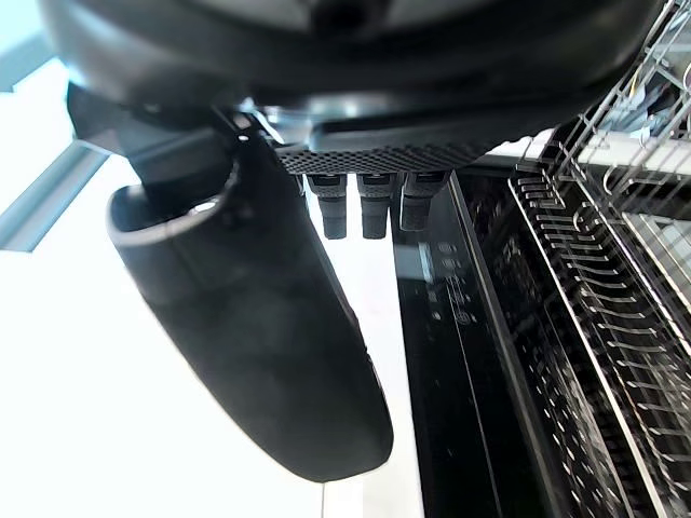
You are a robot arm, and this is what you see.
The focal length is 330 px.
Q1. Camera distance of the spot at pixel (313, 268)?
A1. 2.4in

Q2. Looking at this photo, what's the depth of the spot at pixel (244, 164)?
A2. 2.1in

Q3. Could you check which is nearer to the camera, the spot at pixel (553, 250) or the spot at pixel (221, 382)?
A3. The spot at pixel (221, 382)

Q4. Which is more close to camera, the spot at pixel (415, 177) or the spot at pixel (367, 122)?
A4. The spot at pixel (367, 122)

